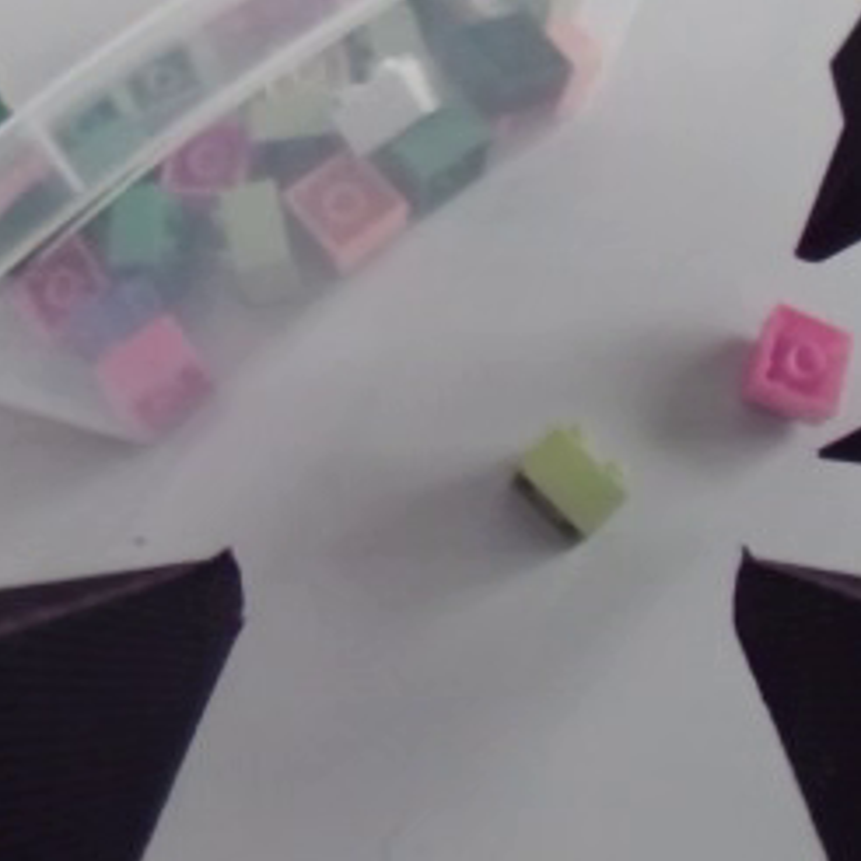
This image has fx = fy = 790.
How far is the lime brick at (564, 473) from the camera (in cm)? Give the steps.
Physical size ≈ 3.2 cm
Edge pixels: (533, 442), (607, 516)
Size in pixels = √((607 - 533)² + (516 - 442)²) = 105 px
Depth = focal length × physical size / size in pixels = 790 × 3.2 / 105 = 24.1 cm
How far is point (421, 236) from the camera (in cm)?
29.3
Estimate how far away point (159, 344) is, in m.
0.206
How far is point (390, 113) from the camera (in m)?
0.197
